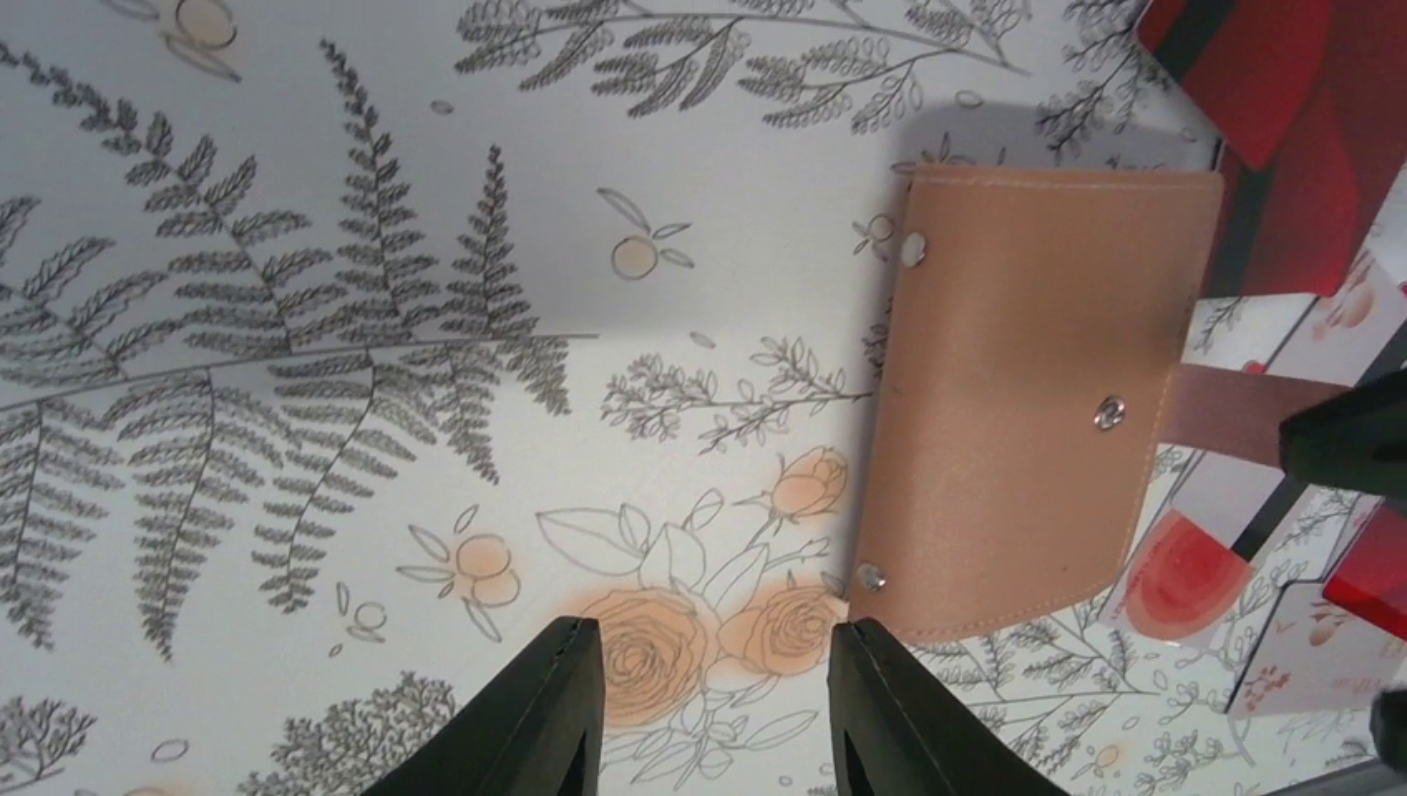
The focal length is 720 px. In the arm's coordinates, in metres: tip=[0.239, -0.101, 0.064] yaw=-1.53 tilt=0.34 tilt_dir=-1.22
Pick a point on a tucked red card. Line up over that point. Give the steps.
Tucked red card: pixel (1286, 67)
Spot straight below the gripper: (627, 475)
Gap right in the picture: about 0.155 m
Gap up in the picture: about 0.079 m
Picture right, in the arm's axes = (cos(yaw), sin(yaw)) = (cos(-1.53), sin(-1.53)) = (0.041, -0.999)
Picture up, in the arm's axes = (-sin(yaw), cos(yaw)) = (0.999, 0.041)
Move = gap right * picture right + gap up * picture up = 0.155 * (0.041, -0.999) + 0.079 * (0.999, 0.041) = (0.085, -0.152) m
New position = tip + move = (0.239, -0.101) + (0.085, -0.152) = (0.324, -0.253) m
Distance to move = sqrt(0.085^2 + (-0.152)^2) = 0.174 m
Lined up already (within 0.02 m)? 0.174 >= 0.02, so no
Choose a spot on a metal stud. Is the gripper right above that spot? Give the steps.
Metal stud: pixel (1110, 413)
Spot straight below the gripper: (627, 475)
Gap right in the picture: about 0.108 m
Gap up in the picture: about 0.006 m
Picture right, in the arm's axes = (cos(yaw), sin(yaw)) = (cos(-1.53), sin(-1.53)) = (0.041, -0.999)
Picture up, in the arm's axes = (-sin(yaw), cos(yaw)) = (0.999, 0.041)
Move = gap right * picture right + gap up * picture up = 0.108 * (0.041, -0.999) + 0.006 * (0.999, 0.041) = (0.010, -0.108) m
New position = tip + move = (0.239, -0.101) + (0.010, -0.108) = (0.249, -0.209) m
Distance to move = sqrt(0.010^2 + (-0.108)^2) = 0.108 m
Lined up (within 0.02 m)? 0.108 >= 0.02, so no
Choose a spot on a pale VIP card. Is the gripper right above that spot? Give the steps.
Pale VIP card: pixel (1326, 659)
Spot straight below the gripper: (627, 475)
Gap right in the picture: about 0.247 m
Gap up in the picture: about -0.112 m
Picture right, in the arm's axes = (cos(yaw), sin(yaw)) = (cos(-1.53), sin(-1.53)) = (0.041, -0.999)
Picture up, in the arm's axes = (-sin(yaw), cos(yaw)) = (0.999, 0.041)
Move = gap right * picture right + gap up * picture up = 0.247 * (0.041, -0.999) + (-0.112) * (0.999, 0.041) = (-0.102, -0.251) m
New position = tip + move = (0.239, -0.101) + (-0.102, -0.251) = (0.137, -0.352) m
Distance to move = sqrt((-0.102)^2 + (-0.251)^2) = 0.271 m
Lined up (within 0.02 m)? 0.271 >= 0.02, so no
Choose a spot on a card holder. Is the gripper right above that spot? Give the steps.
Card holder: pixel (1047, 289)
Spot straight below the gripper: (627, 475)
Gap right in the picture: about 0.083 m
Gap up in the picture: about 0.036 m
Picture right, in the arm's axes = (cos(yaw), sin(yaw)) = (cos(-1.53), sin(-1.53)) = (0.041, -0.999)
Picture up, in the arm's axes = (-sin(yaw), cos(yaw)) = (0.999, 0.041)
Move = gap right * picture right + gap up * picture up = 0.083 * (0.041, -0.999) + 0.036 * (0.999, 0.041) = (0.039, -0.081) m
New position = tip + move = (0.239, -0.101) + (0.039, -0.081) = (0.278, -0.182) m
Distance to move = sqrt(0.039^2 + (-0.081)^2) = 0.090 m
Lined up (within 0.02 m)? 0.090 >= 0.02, so no
